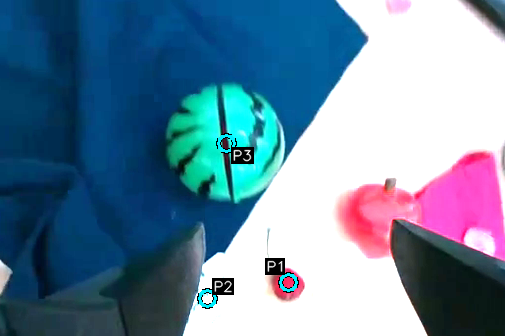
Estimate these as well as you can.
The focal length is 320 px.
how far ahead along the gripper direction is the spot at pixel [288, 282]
roughly 8.2 cm
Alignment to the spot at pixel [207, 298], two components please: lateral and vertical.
left by 4.7 cm / down by 7.9 cm
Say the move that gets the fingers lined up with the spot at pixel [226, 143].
left by 2.9 cm / up by 2.1 cm
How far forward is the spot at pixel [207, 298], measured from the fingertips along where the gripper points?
roughly 6.0 cm
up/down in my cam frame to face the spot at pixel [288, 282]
down
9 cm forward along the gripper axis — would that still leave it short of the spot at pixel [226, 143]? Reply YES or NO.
NO
